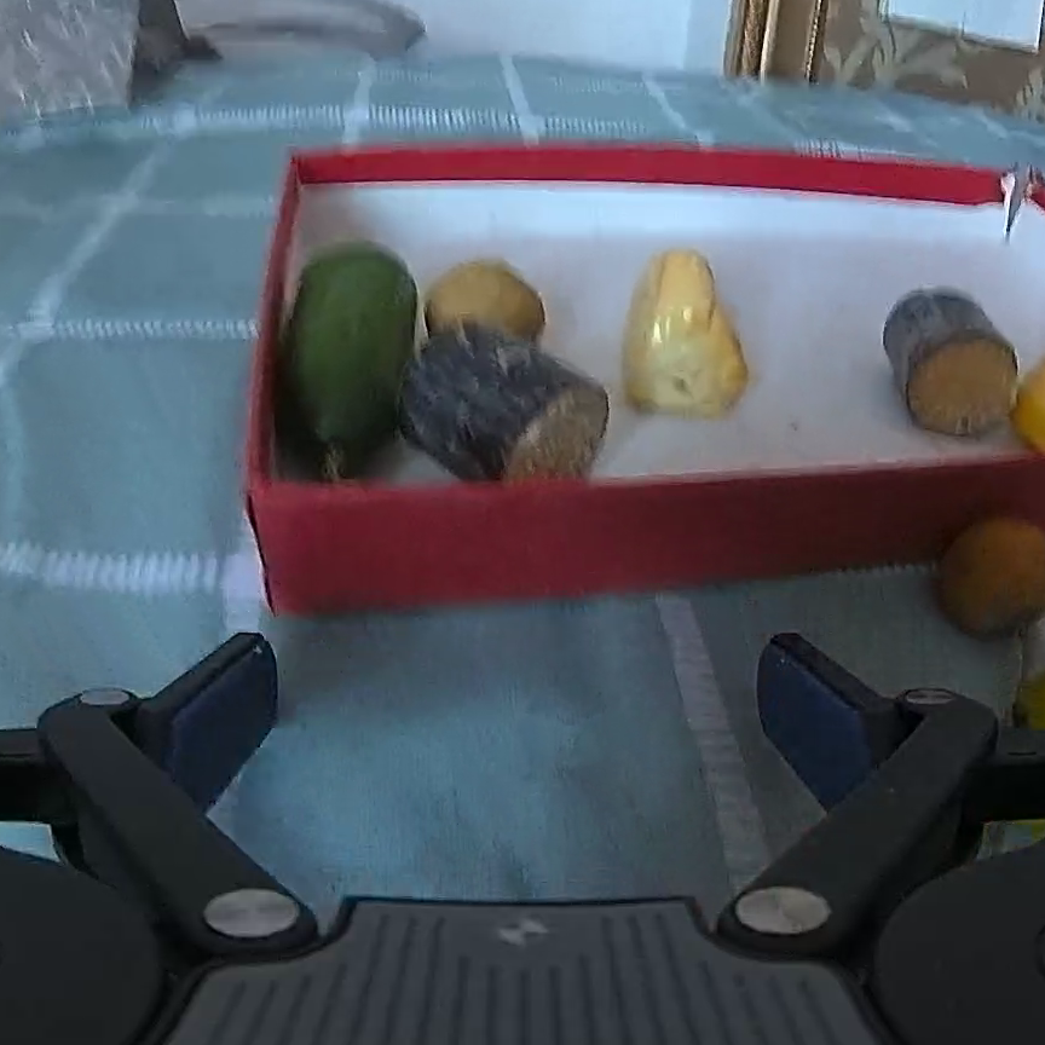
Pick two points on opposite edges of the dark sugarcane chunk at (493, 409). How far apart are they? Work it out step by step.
Real span ≈ 4.5 cm
Opposite edges: (406, 376), (599, 449)
Apparent span = √((599 - 406)² + (449 - 376)²) = 206 px
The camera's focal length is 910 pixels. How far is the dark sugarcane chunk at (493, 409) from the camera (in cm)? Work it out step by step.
Depth = focal length × real span / apparent span = 910 × 4.5 / 206 = 19.9 cm
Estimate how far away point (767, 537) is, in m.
0.182
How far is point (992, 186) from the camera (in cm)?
36.1
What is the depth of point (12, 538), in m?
0.185
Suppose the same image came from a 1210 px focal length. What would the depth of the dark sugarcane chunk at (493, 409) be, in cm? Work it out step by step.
Depth = focal length × real span / apparent span = 1210 × 4.5 / 206 = 26.4 cm
